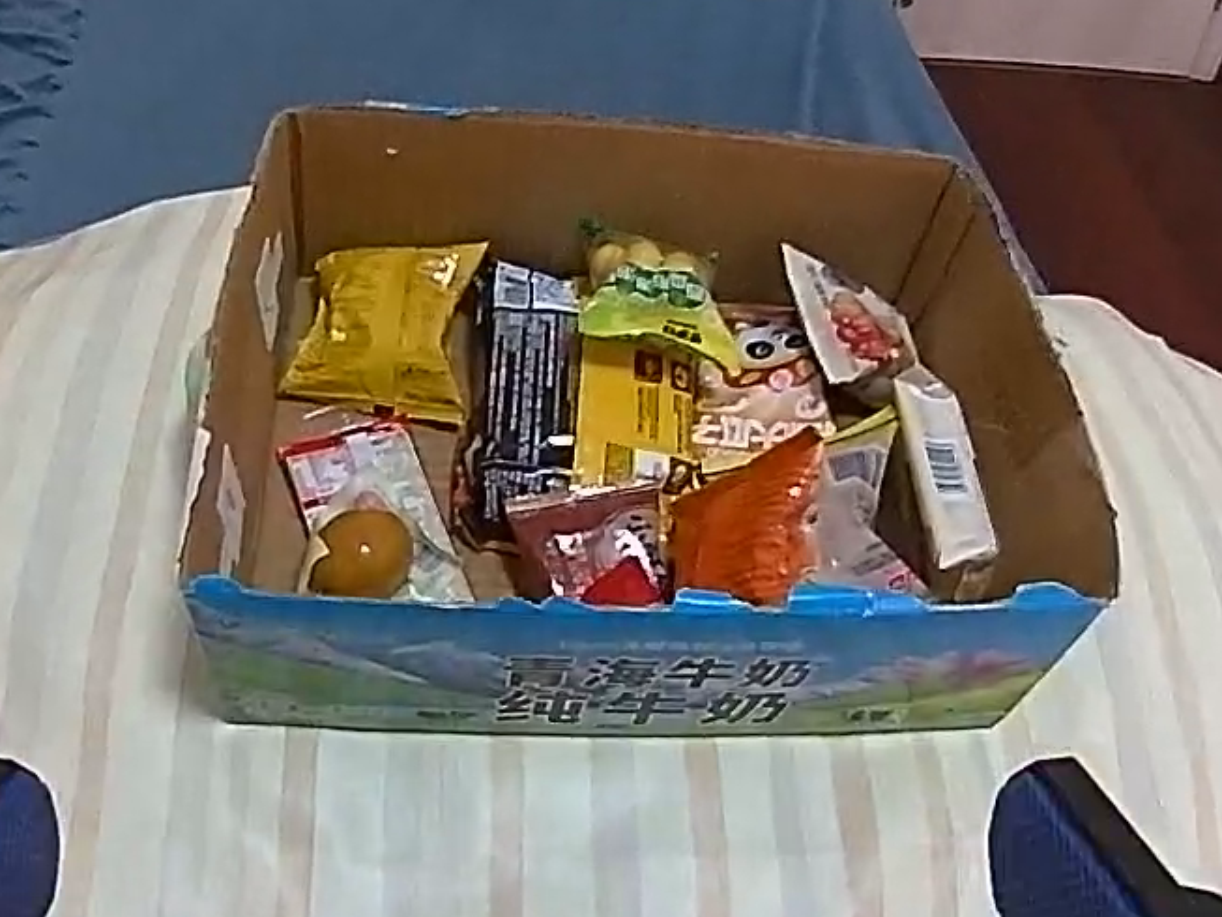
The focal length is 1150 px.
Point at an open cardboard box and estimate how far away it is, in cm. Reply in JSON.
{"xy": [635, 706], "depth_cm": 42.4}
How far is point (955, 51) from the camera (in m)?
2.178
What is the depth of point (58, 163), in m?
1.199
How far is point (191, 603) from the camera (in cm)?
35.7
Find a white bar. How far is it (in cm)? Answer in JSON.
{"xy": [944, 472], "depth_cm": 46.6}
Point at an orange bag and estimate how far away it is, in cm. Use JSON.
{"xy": [747, 538], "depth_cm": 42.7}
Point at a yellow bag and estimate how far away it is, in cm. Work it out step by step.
Position in the image: (382, 332)
Edge pixels: (370, 410), (392, 247)
Size in the image = sqrt((392 - 370)^2 + (410 - 247)^2) = 164 px
Physical size ≈ 7.9 cm
Distance = focal length * physical size / size in the image = 1150 * 7.9 / 164 = 55.4 cm
